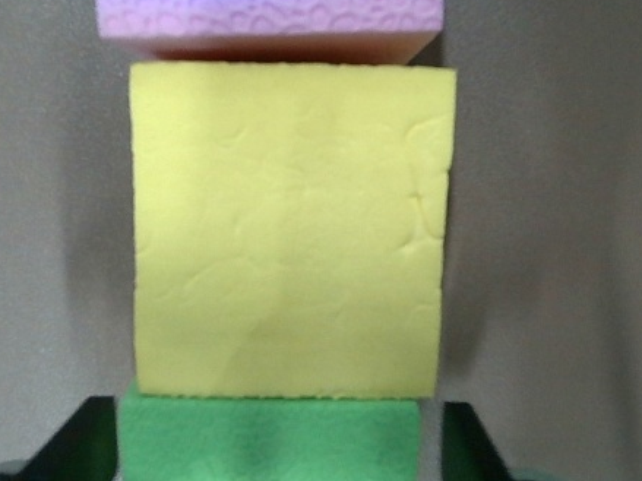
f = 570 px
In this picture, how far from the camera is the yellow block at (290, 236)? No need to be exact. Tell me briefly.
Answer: Somewhere near 10 cm.
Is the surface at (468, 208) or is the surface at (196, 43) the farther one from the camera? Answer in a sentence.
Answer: The surface at (468, 208) is farther.
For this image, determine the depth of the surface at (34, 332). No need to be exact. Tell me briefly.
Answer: Roughly 16 cm from the viewpoint.
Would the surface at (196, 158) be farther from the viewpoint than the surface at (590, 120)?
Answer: no
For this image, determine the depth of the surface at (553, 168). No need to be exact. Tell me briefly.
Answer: Roughly 17 cm.
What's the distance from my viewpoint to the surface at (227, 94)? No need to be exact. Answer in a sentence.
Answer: I'd say 10 cm.
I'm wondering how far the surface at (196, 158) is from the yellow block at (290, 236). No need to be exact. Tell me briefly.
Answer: Approximately 2 cm.
